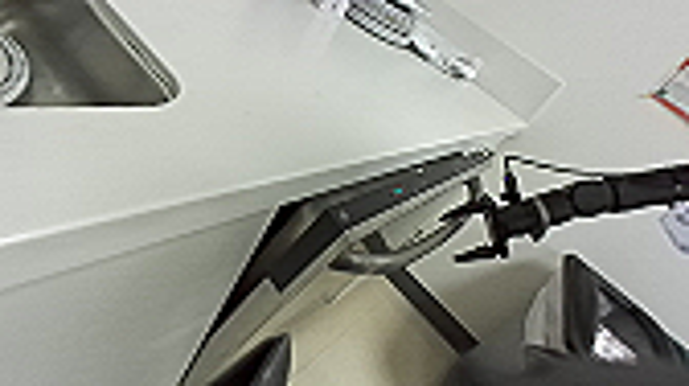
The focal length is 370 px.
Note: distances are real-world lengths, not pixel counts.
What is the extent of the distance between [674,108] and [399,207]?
1078mm

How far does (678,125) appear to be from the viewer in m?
1.095

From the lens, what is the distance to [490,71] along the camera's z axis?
51.31 inches

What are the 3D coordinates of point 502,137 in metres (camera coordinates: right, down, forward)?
(0.448, -0.157, 1.055)

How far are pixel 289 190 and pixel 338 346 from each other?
44.41 inches

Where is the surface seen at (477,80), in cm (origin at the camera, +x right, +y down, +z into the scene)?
(47.5, -40.3, 132.6)

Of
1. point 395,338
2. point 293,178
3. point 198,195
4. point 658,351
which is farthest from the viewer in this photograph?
point 395,338

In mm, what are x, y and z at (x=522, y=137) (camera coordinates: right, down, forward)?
(625, -195, 1304)

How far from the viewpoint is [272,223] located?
17.39 inches

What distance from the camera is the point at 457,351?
1.609m

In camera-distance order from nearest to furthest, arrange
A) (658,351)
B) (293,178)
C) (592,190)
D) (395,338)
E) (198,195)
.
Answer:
(198,195) → (293,178) → (592,190) → (658,351) → (395,338)

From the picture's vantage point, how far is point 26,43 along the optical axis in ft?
1.555

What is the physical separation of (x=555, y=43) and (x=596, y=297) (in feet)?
2.577

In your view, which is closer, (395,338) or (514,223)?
(514,223)

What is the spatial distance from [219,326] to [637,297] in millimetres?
1363

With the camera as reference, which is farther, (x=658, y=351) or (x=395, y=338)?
(x=395, y=338)

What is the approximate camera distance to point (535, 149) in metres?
1.294

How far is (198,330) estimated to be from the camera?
543 millimetres

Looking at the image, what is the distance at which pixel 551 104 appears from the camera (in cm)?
123.6

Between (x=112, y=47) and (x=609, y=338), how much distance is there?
1127 mm

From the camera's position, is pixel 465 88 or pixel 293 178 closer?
pixel 293 178

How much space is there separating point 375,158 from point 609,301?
1.151 m

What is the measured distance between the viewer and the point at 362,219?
0.449 metres
